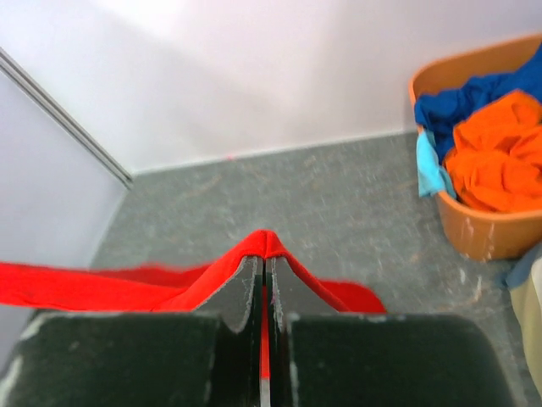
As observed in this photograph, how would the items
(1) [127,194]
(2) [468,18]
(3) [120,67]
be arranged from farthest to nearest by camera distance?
(1) [127,194] > (3) [120,67] > (2) [468,18]

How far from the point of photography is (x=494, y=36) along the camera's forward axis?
604 millimetres

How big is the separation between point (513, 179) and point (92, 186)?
106.8cm

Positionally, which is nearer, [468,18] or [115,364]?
[115,364]

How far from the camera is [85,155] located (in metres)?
1.02

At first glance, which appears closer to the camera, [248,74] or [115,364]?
[115,364]

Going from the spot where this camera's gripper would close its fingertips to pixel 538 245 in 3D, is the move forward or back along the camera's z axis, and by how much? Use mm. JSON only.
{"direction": "forward", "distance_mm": 294}

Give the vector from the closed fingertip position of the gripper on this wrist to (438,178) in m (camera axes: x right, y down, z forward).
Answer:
(0.249, -0.058, 0.332)

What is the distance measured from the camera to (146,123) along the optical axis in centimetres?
92.9

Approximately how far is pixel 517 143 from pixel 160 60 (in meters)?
0.72

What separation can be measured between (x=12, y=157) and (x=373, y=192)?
883 millimetres

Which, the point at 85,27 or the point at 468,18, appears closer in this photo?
the point at 468,18

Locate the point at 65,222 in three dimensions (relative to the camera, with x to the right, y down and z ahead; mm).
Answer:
(-586, 52, 943)

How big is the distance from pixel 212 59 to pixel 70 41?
0.34 m

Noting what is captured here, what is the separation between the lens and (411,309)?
0.55 meters

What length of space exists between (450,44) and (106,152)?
98.2 cm

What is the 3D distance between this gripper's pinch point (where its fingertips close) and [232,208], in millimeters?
705

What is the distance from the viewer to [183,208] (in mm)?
917

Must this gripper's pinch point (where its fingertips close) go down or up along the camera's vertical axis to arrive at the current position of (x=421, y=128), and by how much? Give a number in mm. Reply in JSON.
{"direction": "up", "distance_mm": 148}

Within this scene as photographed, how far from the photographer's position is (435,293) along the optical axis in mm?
554

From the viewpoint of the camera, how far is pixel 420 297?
560 mm

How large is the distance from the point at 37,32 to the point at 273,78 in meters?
0.55

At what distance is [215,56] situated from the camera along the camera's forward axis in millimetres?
727

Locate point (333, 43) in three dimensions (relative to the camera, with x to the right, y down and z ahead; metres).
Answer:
(0.128, -0.323, 0.662)

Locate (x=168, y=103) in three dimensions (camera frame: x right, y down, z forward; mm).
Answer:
(-264, -261, 858)

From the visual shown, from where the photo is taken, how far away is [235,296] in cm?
8.7

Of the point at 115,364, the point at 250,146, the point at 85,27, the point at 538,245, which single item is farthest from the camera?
the point at 250,146
